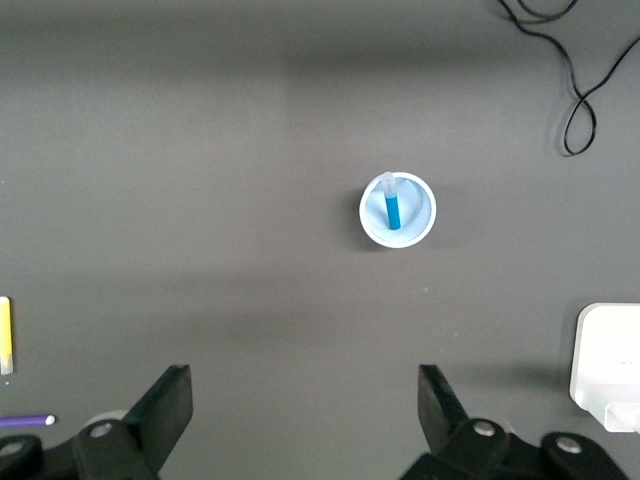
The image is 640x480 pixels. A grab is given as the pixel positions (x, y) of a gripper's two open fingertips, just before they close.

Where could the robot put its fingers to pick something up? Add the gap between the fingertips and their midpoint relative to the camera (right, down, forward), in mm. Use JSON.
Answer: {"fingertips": [[389, 250], [436, 196]], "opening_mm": 90, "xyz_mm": [116, -22, 496]}

